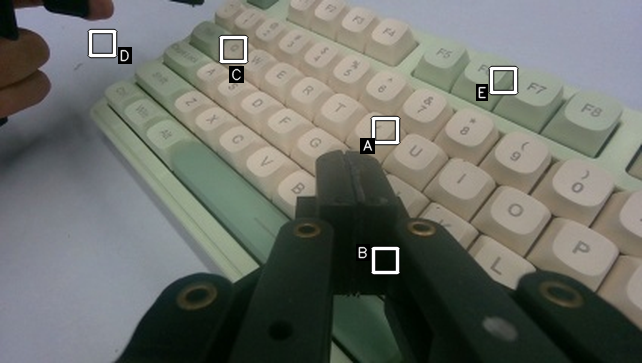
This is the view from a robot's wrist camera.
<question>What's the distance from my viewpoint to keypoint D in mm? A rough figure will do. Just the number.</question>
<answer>253</answer>
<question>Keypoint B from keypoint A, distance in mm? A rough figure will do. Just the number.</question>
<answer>61</answer>
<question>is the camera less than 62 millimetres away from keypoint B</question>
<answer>no</answer>
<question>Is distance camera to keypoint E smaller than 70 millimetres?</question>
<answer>no</answer>
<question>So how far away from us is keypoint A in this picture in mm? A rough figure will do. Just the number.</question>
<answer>127</answer>
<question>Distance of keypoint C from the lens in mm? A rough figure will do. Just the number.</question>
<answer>172</answer>
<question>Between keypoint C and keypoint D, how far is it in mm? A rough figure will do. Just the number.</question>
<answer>153</answer>
